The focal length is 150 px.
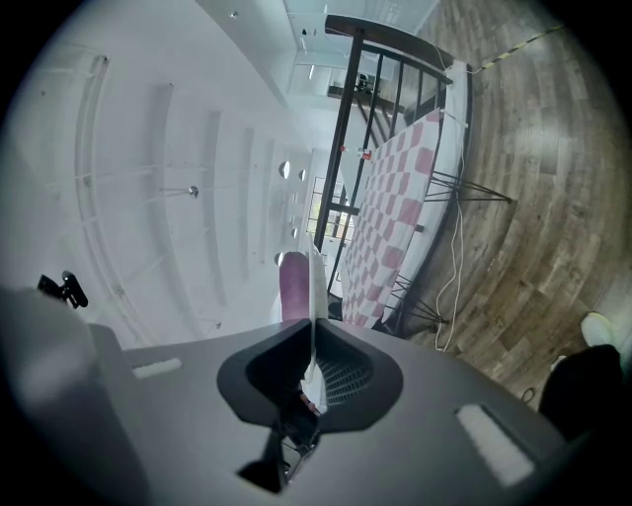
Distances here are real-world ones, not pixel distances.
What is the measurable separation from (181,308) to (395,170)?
436.9 centimetres

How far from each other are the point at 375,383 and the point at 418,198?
1.823ft

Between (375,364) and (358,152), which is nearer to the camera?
(375,364)

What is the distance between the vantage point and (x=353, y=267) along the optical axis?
990 millimetres

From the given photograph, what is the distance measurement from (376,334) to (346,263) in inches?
44.82

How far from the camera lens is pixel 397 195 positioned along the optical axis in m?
0.516

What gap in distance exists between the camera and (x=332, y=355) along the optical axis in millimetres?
85

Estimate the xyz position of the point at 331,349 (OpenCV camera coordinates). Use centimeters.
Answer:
(1.0, 6.3, 8.6)

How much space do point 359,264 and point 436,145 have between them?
670 millimetres

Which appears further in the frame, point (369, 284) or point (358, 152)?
point (358, 152)

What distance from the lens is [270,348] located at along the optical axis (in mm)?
67

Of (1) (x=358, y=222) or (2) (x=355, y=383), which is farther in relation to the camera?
(1) (x=358, y=222)

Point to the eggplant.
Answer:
(291, 292)

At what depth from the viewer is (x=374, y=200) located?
0.775 meters

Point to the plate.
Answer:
(314, 295)

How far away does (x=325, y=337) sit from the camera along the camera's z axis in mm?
92

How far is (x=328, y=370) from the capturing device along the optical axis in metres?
0.088

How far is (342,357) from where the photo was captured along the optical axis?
77 mm

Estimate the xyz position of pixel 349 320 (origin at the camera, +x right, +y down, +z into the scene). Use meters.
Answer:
(0.195, 0.412, 0.822)
